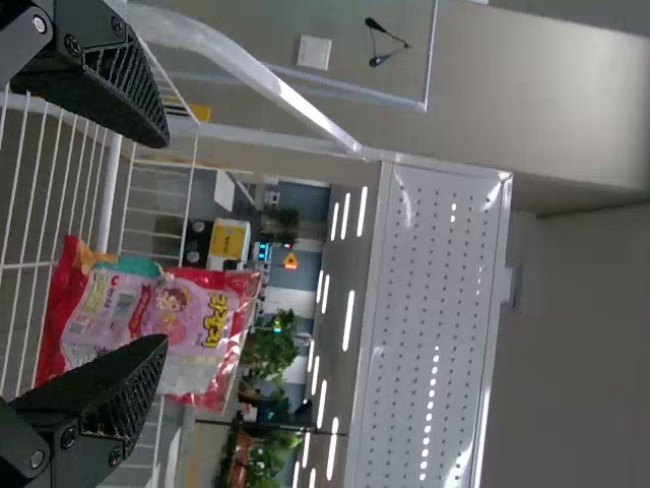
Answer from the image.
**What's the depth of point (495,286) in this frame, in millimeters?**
555

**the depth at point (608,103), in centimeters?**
165.7

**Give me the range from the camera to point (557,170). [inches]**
64.0

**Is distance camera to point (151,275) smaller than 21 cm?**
nope

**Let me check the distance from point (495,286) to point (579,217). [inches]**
76.5

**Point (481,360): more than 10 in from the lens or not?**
yep

